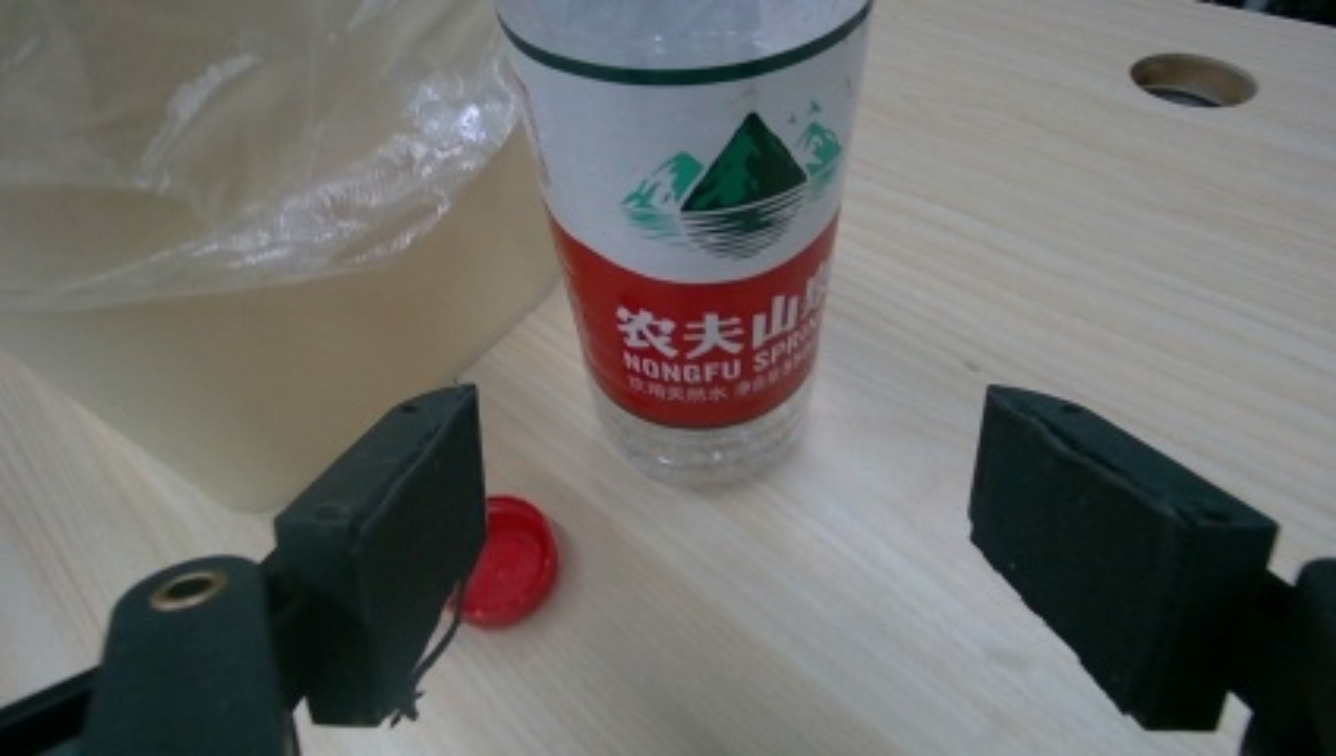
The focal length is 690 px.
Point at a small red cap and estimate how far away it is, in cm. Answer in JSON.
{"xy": [512, 581], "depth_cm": 17.4}
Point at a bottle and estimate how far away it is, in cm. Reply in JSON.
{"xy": [688, 99], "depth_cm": 9.6}
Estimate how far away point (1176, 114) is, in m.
0.291
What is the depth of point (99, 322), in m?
0.136
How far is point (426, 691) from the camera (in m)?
0.162
